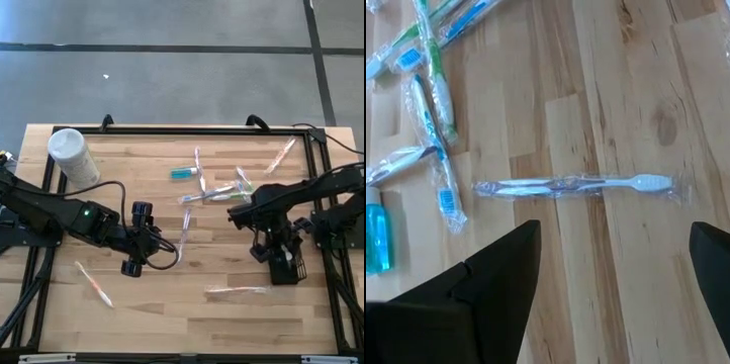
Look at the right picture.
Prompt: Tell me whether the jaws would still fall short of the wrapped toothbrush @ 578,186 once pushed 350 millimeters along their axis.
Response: no

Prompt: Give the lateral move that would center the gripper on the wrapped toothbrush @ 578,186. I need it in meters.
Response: left by 0.020

